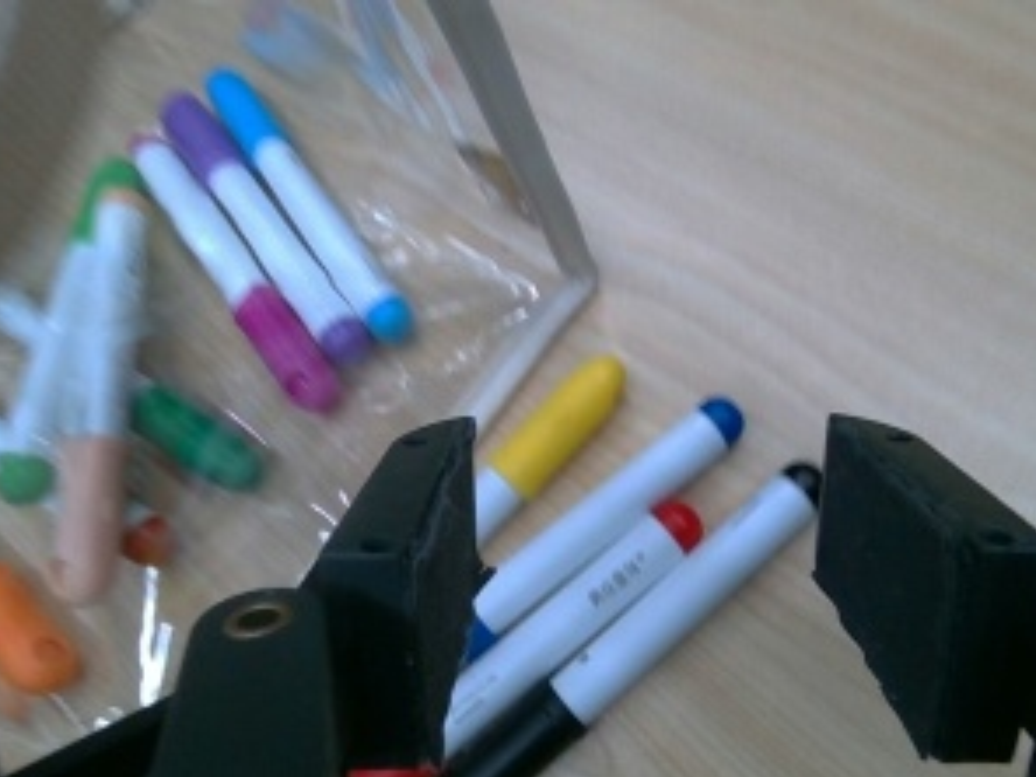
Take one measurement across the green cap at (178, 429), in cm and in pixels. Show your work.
Real size: about 4.6 cm
Opposite edges: (133, 399), (258, 482)
Size in pixels = sqrt((258 - 133)^2 + (482 - 399)^2) = 150 px
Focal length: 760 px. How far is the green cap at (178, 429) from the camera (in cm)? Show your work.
Depth = focal length * real size / size in pixels = 760 * 4.6 / 150 = 23.3 cm
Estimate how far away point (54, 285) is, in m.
0.270
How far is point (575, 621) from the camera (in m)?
0.195
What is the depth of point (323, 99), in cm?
28.2
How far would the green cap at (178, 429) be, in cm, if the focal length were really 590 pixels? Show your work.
Depth = focal length * real size / size in pixels = 590 * 4.6 / 150 = 18.1 cm
